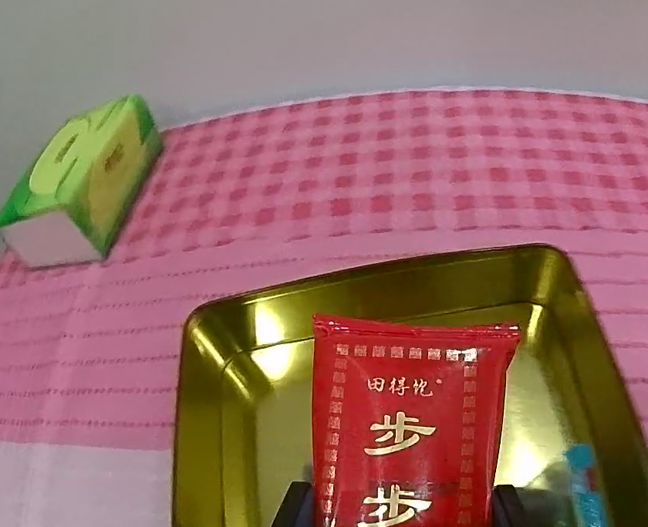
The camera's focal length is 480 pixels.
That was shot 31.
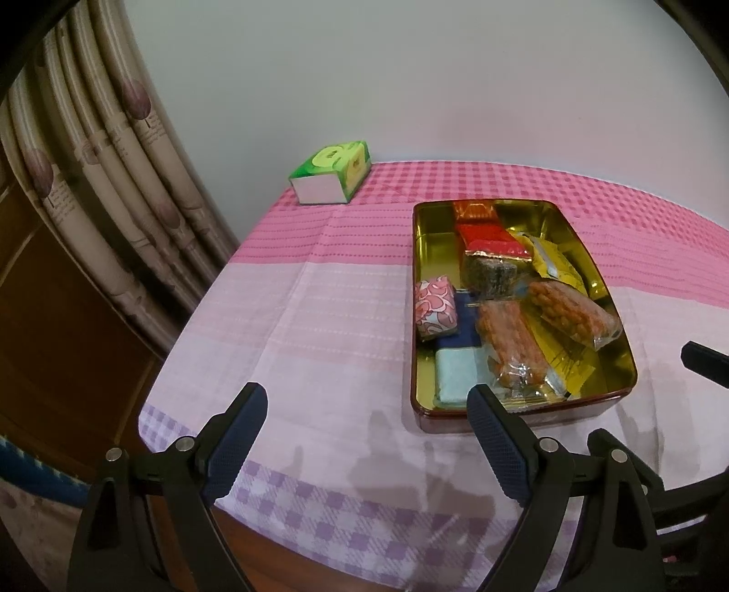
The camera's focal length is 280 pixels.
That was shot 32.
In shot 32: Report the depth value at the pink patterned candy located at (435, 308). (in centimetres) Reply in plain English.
Looking through the camera, the pink patterned candy located at (435, 308) is about 21.0 centimeters away.
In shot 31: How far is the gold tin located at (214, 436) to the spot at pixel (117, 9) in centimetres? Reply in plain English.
The distance from the gold tin located at (214, 436) to the spot at pixel (117, 9) is 34.7 centimeters.
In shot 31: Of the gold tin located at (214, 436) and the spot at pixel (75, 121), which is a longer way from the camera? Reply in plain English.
Measured from the camera, the farther of the gold tin located at (214, 436) and the spot at pixel (75, 121) is the spot at pixel (75, 121).
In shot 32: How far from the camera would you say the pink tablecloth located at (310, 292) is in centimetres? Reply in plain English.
The distance from the camera to the pink tablecloth located at (310, 292) is 31.0 centimeters.
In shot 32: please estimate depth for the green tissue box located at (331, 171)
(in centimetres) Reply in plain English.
From the look of it, the green tissue box located at (331, 171) is 38.1 centimeters from the camera.
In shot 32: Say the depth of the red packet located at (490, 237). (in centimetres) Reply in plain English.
From the lens, the red packet located at (490, 237) is about 24.3 centimeters away.
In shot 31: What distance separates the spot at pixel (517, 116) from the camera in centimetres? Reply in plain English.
Along the camera's viewing axis, the spot at pixel (517, 116) is 32.9 centimeters out.
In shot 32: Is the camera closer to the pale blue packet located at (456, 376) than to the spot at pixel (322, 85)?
yes
